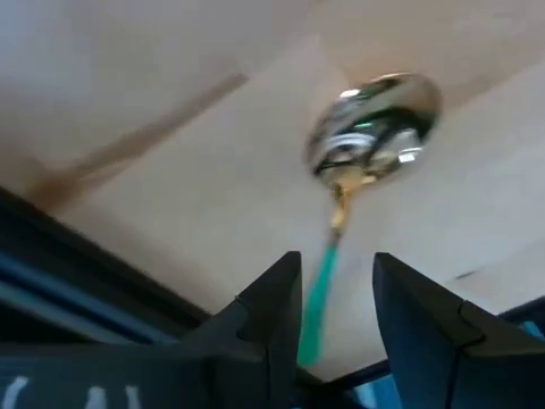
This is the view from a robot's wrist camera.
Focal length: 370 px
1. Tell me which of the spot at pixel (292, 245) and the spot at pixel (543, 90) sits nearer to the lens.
The spot at pixel (543, 90)
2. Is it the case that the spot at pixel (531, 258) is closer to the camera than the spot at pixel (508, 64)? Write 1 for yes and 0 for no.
0
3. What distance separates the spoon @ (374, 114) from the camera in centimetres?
13.5 cm
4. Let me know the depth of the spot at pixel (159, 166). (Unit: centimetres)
14.3 cm
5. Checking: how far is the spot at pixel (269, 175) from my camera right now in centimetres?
15.2 cm
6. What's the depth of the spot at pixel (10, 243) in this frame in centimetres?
15.1 cm
